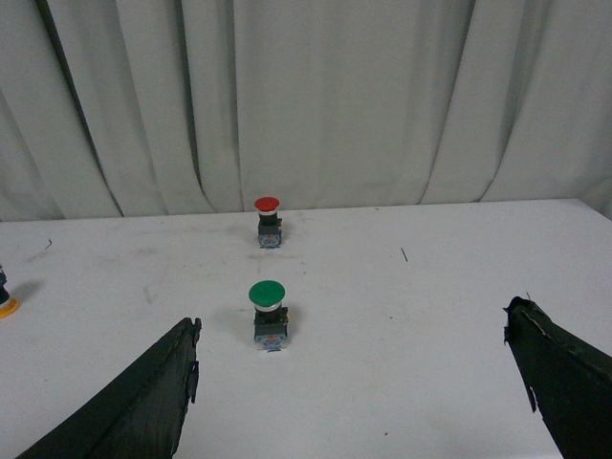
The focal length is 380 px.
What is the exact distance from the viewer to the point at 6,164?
2.100 ft

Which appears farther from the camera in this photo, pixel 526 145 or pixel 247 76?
pixel 526 145

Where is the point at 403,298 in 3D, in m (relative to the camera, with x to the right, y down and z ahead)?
(0.126, 0.085, 0.498)

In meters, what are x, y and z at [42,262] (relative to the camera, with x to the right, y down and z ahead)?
(-0.414, 0.044, 0.591)

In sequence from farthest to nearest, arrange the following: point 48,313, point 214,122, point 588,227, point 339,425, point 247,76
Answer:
point 588,227
point 214,122
point 247,76
point 48,313
point 339,425

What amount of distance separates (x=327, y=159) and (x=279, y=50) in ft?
0.614

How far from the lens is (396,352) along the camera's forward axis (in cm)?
42.3

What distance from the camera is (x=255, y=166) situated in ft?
2.128

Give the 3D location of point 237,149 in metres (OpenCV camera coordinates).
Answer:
(-0.115, -0.140, 0.632)

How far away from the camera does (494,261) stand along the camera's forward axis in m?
0.564

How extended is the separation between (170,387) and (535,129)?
2.321ft

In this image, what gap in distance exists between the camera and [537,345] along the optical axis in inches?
3.45

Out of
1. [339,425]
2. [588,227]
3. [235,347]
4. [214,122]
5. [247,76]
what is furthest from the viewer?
[588,227]

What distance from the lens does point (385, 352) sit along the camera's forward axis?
423 millimetres

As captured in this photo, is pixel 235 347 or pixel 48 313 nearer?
pixel 235 347

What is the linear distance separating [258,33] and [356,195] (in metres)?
0.311

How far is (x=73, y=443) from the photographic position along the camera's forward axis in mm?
60

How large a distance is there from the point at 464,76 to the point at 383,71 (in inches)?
4.80

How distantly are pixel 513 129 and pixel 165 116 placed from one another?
1.829 ft

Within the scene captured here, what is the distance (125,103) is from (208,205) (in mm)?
213

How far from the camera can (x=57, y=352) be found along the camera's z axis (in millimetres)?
435

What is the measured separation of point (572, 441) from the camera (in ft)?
0.261
